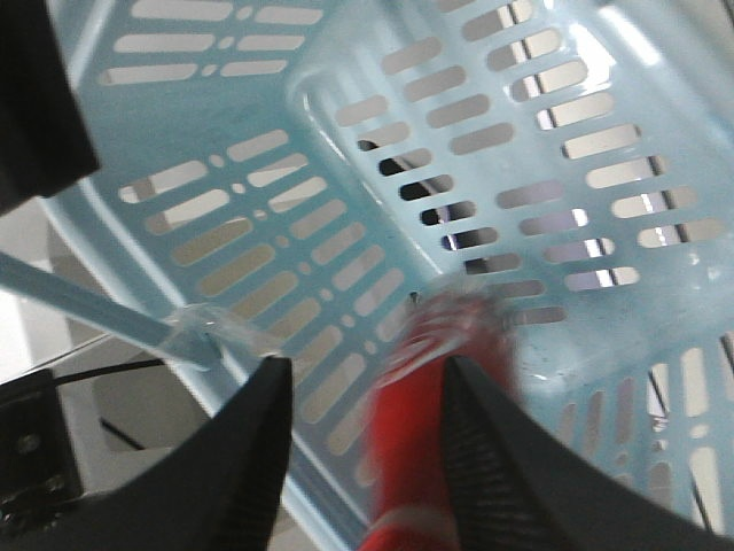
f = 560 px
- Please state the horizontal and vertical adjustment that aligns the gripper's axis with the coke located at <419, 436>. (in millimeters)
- right 14 mm; down 31 mm
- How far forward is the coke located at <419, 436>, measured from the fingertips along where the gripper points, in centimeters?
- 2.8 cm
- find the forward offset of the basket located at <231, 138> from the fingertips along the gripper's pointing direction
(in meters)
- 0.216 m
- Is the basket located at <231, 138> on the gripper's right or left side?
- left
